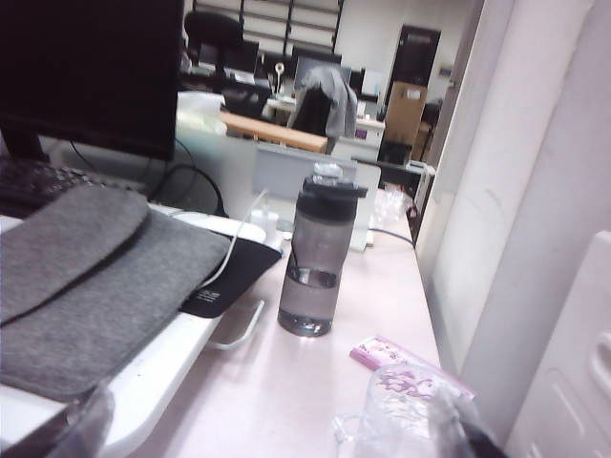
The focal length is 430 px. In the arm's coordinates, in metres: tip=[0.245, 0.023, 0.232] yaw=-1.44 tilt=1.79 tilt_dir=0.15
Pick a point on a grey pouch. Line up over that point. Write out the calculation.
Grey pouch: pixel (87, 277)
Going straight down, the gripper lands: below the picture
Offset right in the picture ≈ -0.205 m
Offset up in the picture ≈ 0.321 m
Picture right, in the arm's axes = (cos(yaw), sin(yaw)) = (cos(-1.44), sin(-1.44)) = (0.130, -0.991)
Picture up, in the arm's axes = (-sin(yaw), cos(yaw)) = (0.991, 0.130)
Move = offset right × picture right + offset up × picture up = -0.205 × (0.130, -0.991) + 0.321 × (0.991, 0.130) = (0.291, 0.245) m
Goal = tip + move = (0.245, 0.023) + (0.291, 0.245) = (0.536, 0.268) m
Length of the move = √(0.291² + 0.245²) = 0.380 m
Lined up before the move (within 0.02 m)? 0.380 ≥ 0.02, so no
